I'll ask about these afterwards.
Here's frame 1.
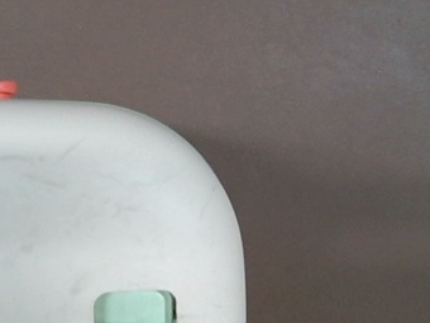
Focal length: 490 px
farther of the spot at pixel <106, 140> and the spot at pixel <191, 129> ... the spot at pixel <191, 129>
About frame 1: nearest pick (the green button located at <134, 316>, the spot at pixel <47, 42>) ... the green button located at <134, 316>
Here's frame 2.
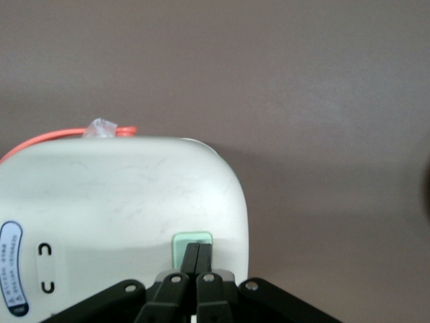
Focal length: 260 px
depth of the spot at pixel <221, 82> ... 332 mm
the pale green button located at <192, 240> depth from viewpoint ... 162 mm
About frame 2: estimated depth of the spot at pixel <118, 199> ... 160 mm
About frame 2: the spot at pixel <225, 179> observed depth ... 172 mm
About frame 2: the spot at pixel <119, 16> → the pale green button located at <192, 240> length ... 298 mm
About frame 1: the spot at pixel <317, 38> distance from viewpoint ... 336 mm
